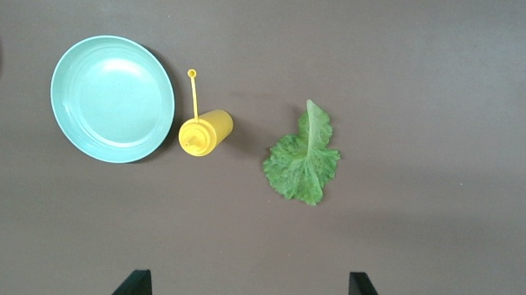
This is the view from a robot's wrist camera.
**Question:** L/R offset to the leaf @ [301, 164] from the tips?
[A] right by 56 millimetres
[B] left by 56 millimetres
**Answer:** A

**Question:** My hand camera: how far up or down to the leaf @ [301, 164] from my aim (millimeters)?
**Answer:** up by 5 millimetres

**Question:** Advance the TCP 880 millimetres along its approach direction: would it remain short of the leaf @ [301, 164]?
[A] No
[B] Yes
**Answer:** A

